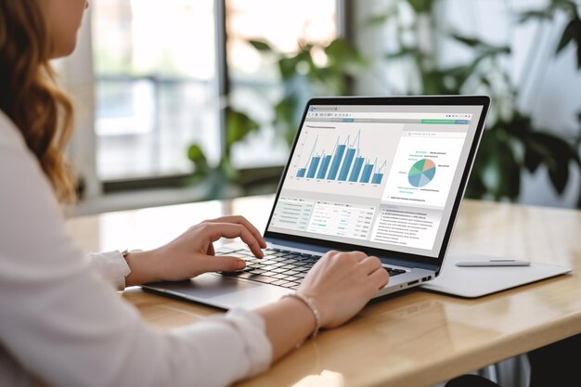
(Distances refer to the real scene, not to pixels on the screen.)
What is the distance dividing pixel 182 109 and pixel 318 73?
67 centimetres

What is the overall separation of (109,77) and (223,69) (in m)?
0.64

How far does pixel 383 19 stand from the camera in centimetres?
346

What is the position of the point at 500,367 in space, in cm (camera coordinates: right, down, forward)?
(45, 37, 156)

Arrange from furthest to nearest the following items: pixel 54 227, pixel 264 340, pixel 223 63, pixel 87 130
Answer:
pixel 223 63, pixel 87 130, pixel 264 340, pixel 54 227

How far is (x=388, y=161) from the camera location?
1135mm

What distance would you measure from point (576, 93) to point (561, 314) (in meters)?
2.61

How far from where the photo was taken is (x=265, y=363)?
0.72m

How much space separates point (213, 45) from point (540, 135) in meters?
1.59

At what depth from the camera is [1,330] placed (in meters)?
0.61

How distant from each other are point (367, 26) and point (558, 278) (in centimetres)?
272

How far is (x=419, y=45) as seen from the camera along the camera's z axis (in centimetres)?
400

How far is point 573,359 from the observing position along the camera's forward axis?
1.23m

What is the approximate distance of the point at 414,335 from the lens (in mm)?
830

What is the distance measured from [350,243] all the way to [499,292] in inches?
9.3

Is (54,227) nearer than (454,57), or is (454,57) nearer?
(54,227)

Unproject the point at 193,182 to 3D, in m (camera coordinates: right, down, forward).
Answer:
(-0.43, -0.05, 3.25)

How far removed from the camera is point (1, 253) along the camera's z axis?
0.59m

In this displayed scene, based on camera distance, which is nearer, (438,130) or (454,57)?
(438,130)

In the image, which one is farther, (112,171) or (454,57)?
(454,57)

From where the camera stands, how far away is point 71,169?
36.6 inches

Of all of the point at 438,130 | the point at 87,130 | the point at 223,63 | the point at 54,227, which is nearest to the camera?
the point at 54,227

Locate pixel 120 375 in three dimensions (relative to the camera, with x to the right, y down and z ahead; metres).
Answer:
(-0.14, 0.15, 0.61)
